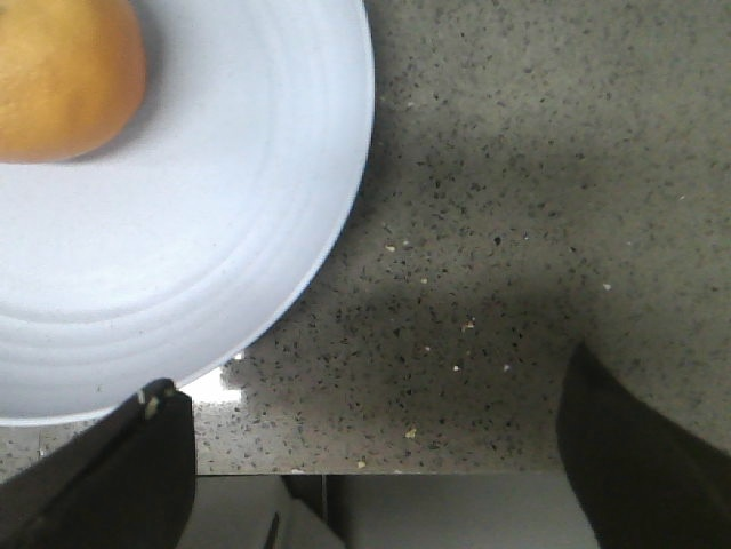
the way the orange at 72,54 has to move sideways to be horizontally centred in the shot: right.
The vertical direction in the picture that takes the plate at 158,248 to the orange at 72,54 is up.
The plate at 158,248 is, relative to the gripper in this image, on the left.
